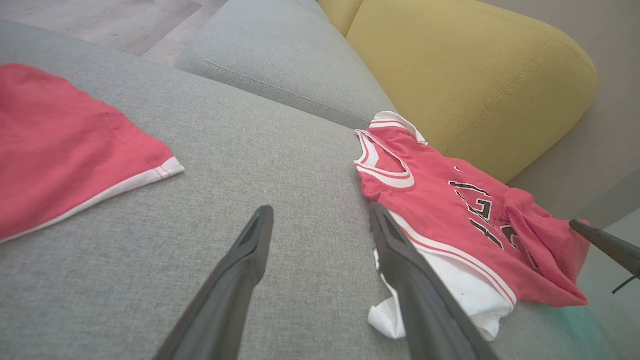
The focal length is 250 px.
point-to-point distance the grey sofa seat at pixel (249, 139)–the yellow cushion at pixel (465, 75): 58 cm
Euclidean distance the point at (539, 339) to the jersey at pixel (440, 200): 16 cm
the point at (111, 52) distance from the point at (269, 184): 27 cm
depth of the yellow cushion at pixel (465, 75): 58 cm
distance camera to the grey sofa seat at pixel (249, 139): 24 cm
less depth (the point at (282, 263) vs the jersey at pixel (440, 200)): the point at (282, 263)
